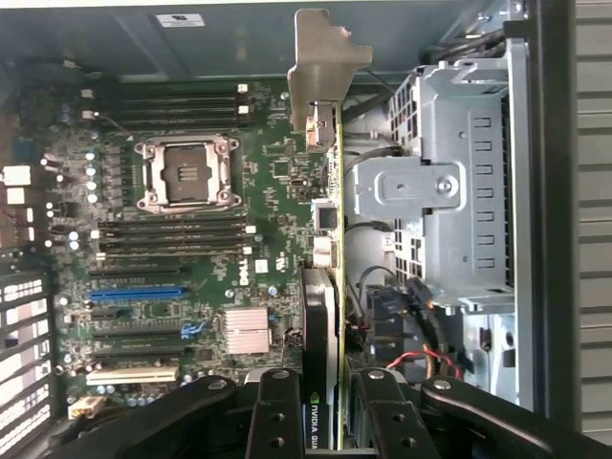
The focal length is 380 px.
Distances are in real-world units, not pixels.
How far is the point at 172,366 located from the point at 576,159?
381 mm

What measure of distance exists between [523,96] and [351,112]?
18.3cm

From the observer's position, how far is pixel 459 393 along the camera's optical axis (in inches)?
3.76

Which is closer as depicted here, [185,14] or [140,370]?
[185,14]

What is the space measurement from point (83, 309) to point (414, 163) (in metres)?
0.344

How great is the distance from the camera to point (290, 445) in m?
0.073

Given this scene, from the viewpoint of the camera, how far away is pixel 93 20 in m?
0.259

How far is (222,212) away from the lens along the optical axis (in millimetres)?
374

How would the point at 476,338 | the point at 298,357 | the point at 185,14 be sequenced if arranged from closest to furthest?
the point at 298,357 → the point at 185,14 → the point at 476,338

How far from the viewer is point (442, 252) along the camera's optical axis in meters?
0.303

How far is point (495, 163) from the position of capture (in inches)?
11.94

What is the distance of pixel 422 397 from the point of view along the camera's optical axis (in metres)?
0.099

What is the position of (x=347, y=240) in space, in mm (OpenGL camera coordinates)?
(44, -7, -393)

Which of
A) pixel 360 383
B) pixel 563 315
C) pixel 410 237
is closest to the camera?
pixel 360 383

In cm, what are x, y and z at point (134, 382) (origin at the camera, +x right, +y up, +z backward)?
(-16.8, -14.6, -36.7)

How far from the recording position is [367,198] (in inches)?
11.81

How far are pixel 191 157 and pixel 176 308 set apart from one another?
15.1 centimetres

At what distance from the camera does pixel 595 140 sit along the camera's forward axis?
0.382 meters

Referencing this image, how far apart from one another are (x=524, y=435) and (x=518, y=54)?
0.239 meters

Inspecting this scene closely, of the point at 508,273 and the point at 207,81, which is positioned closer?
the point at 508,273

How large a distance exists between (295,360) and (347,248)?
0.887 feet

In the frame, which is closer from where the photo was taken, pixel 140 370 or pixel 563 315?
pixel 563 315

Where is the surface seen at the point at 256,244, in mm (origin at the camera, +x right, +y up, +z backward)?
(-48, -10, -376)
